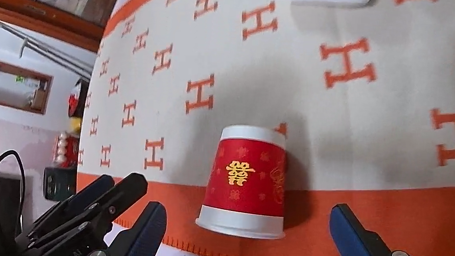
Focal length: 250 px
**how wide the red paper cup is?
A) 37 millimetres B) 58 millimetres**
B

